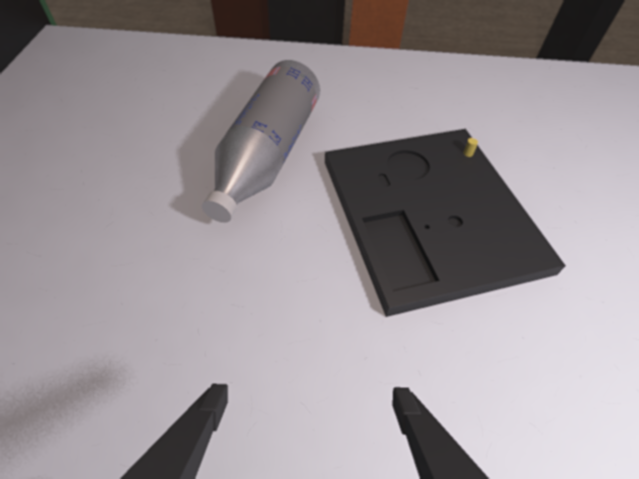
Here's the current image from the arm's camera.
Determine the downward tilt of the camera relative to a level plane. 54 degrees
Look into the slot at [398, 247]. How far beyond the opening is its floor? 0.009 metres
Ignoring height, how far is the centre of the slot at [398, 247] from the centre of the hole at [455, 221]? 0.069 metres
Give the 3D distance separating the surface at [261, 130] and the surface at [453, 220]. 0.214 metres
